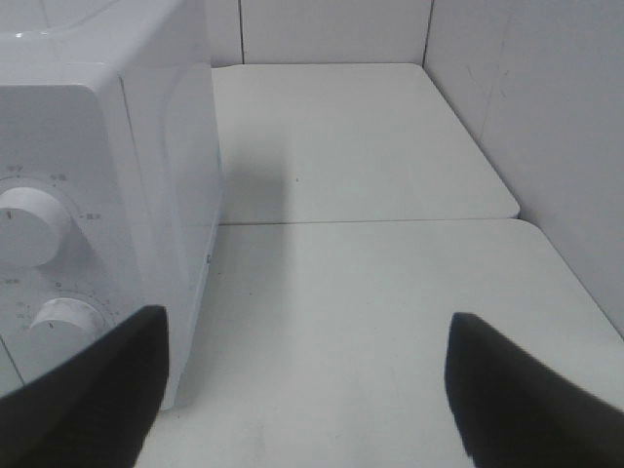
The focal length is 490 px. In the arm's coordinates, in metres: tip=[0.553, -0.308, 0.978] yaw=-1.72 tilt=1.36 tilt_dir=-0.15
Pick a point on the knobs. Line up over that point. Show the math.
Knobs: pixel (29, 222)
Spot straight below the gripper: below the picture
Offset right in the picture ≈ -0.131 m
Offset up in the picture ≈ 0.111 m
Picture right, in the arm's axes = (cos(yaw), sin(yaw)) = (cos(-1.72), sin(-1.72)) = (-0.149, -0.989)
Picture up, in the arm's axes = (-sin(yaw), cos(yaw)) = (0.989, -0.149)
Move = offset right · picture right + offset up · picture up = -0.131 · (-0.149, -0.989) + 0.111 · (0.989, -0.149) = (0.129, 0.113) m
New position = tip + move = (0.553, -0.308) + (0.129, 0.113) = (0.682, -0.195) m
Distance to move = √(0.129² + 0.113²) = 0.171 m
Lined up already (within 0.02 m)? 0.171 ≥ 0.02, so no
